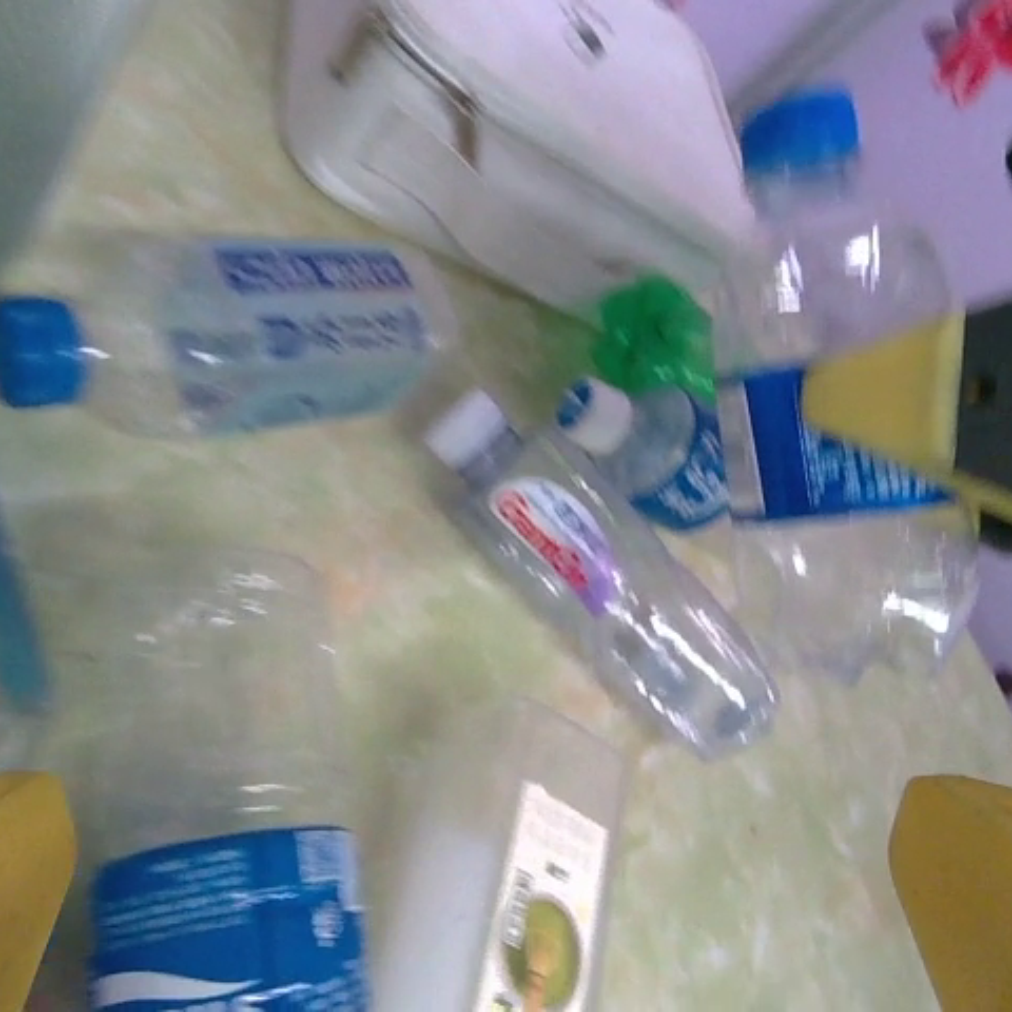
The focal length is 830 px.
Input: Would the small bottle located at 538,507 make it through a 1.6 inches-wide passage? (Y/N)
Output: N
Input: Which is farther out, the blue-capped bottle located at 857,557 or the small bottle located at 538,507?
Output: The small bottle
Input: What is the maximum extent of the small bottle located at 538,507 (inches)? Round it.
Output: Around 8 inches
